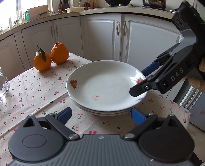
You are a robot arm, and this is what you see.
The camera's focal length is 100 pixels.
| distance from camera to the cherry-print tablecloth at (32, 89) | 252mm |
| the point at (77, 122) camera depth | 176mm |
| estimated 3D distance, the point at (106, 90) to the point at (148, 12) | 672mm |
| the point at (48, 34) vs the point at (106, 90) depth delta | 623mm |
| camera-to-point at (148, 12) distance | 463mm |
